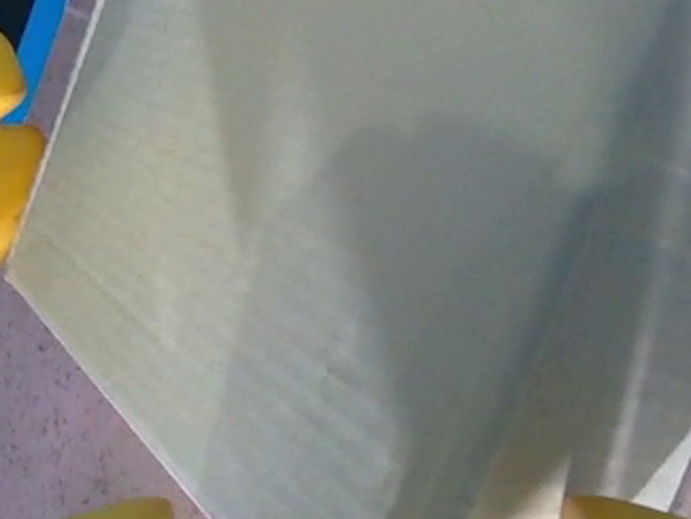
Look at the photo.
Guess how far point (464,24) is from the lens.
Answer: 9 centimeters
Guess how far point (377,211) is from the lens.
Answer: 10 centimeters
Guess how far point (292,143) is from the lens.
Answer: 12 centimeters
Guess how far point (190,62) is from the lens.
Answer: 14 centimeters
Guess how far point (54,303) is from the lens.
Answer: 17 centimeters
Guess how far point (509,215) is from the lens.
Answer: 8 centimeters
